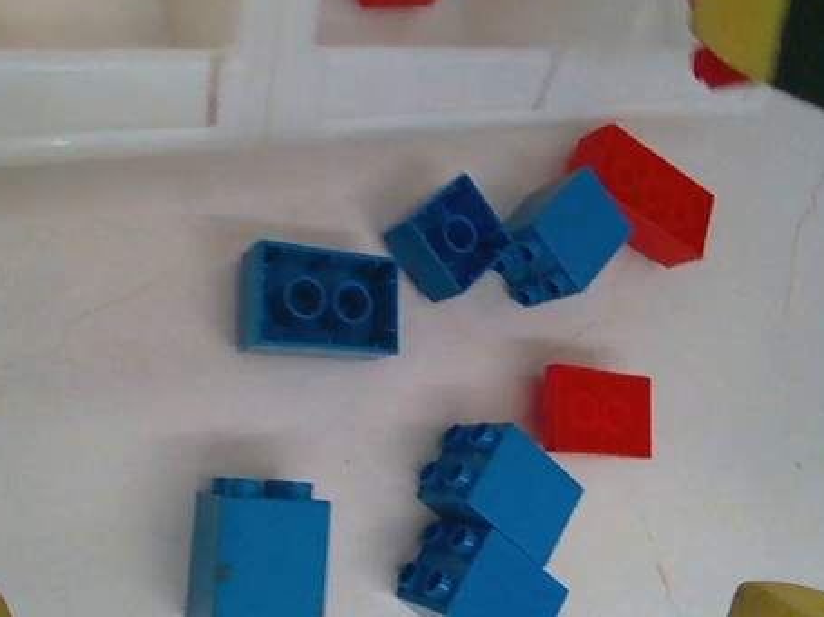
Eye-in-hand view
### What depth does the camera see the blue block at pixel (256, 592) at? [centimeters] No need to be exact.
19 cm

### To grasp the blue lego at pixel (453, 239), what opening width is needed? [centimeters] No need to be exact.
4 cm

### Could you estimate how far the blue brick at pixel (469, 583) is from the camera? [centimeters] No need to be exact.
22 cm

